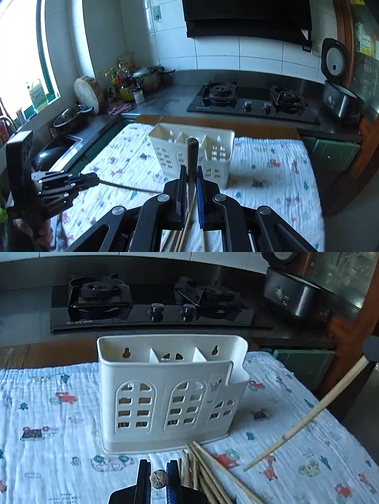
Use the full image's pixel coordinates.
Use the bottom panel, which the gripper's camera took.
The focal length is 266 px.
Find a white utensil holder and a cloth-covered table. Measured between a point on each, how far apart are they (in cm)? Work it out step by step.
White utensil holder: pixel (171, 392), depth ~ 29.9 cm
Cloth-covered table: pixel (6, 451), depth ~ 31.8 cm
Difference in the image plane ~ 23.8 cm
Depth difference = 31.8 - 29.9 = 1.9 cm
Total distance = sqrt(difference in the image plane**2 + depth difference**2) = sqrt(23.8**2 + 1.9**2) = 23.9 cm
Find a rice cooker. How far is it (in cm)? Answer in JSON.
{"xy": [290, 287], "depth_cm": 91.0}
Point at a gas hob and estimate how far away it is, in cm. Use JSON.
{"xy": [152, 307], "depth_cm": 76.3}
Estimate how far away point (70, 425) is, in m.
0.373
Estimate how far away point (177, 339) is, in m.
0.328
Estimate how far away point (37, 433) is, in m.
0.353
